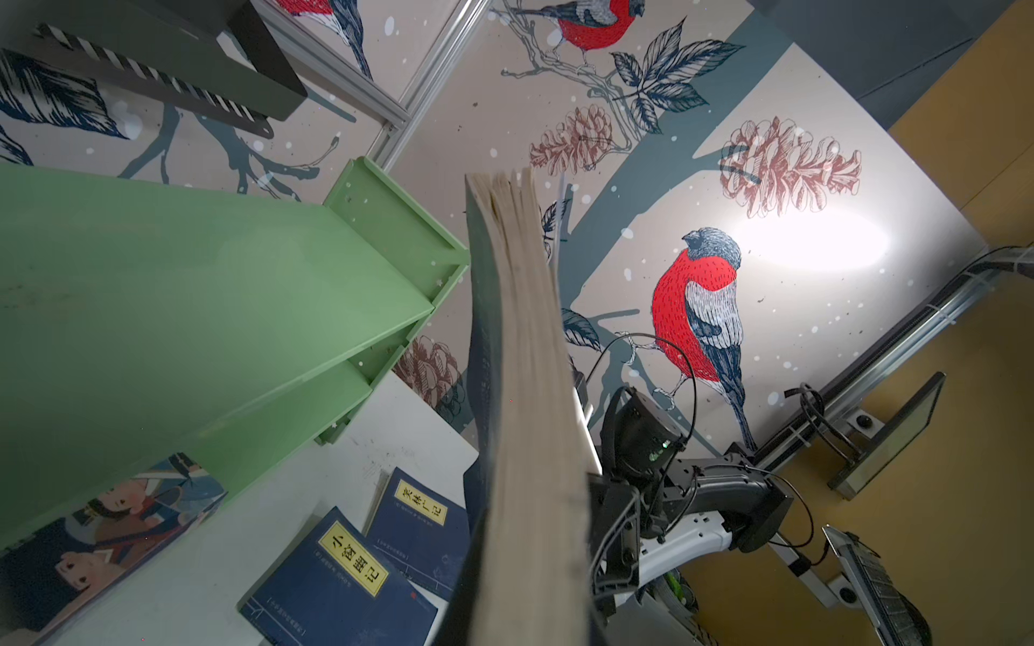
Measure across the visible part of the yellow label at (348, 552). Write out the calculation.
Real size ≈ 9.2 cm
Edge pixels: (327, 531), (381, 585)
Apparent size = √((381 − 327)² + (585 − 531)²) = 76 px
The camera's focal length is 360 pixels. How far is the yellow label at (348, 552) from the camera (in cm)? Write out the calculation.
Depth = focal length × real size / apparent size = 360 × 9.2 / 76 = 43.6 cm
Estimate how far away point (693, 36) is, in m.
0.644
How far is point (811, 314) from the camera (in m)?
0.704
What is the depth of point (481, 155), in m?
0.759
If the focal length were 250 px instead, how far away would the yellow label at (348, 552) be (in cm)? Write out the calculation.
Depth = focal length × real size / apparent size = 250 × 9.2 / 76 = 30.3 cm
